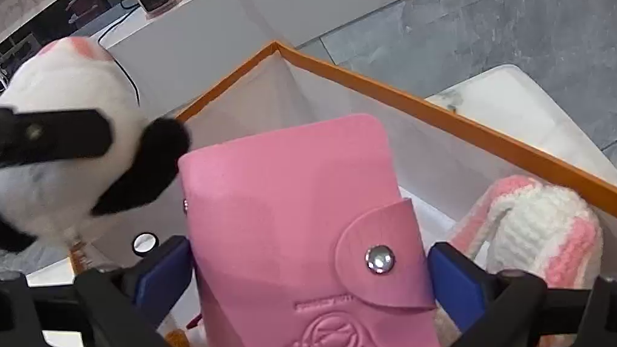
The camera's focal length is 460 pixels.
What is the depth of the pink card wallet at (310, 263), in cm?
13.5
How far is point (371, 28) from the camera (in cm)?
135.0
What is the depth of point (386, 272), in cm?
12.2
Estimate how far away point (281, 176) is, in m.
0.134
